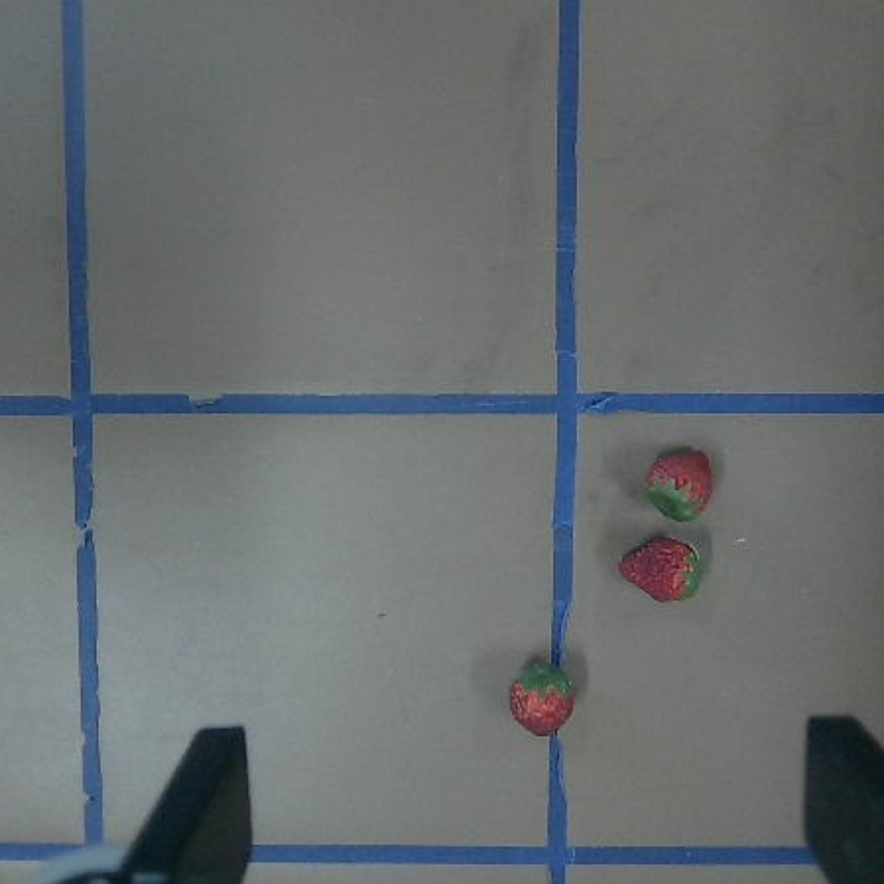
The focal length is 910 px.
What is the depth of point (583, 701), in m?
0.471
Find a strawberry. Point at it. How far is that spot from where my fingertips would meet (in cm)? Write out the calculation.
Where the fingertips would meet: pixel (521, 744), depth ≈ 16.0 cm
Strawberry: pixel (542, 695), depth ≈ 44.2 cm
Ahead = object depth - fingertip depth = 44.2 - 16.0 = 28.2 cm
Right of the fingertips ≈ 3.2 cm
Down from the fingertips ≈ 7.8 cm
Total distance = sqrt(ahead^2 + right^2 + down^2) = sqrt(28.2^2 + 3.2^2 + 7.8^2) = 29.4 cm
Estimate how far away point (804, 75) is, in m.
0.443
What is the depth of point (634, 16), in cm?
44.1
